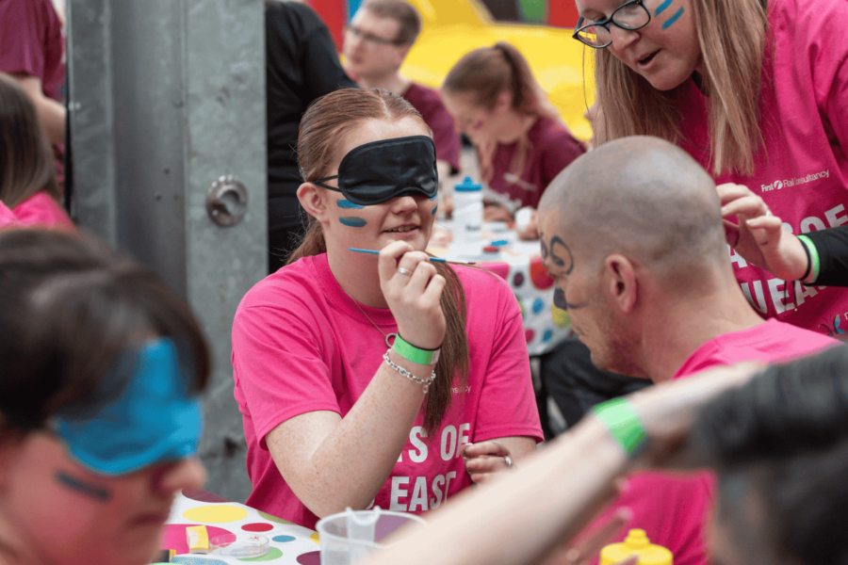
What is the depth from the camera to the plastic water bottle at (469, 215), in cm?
338.5
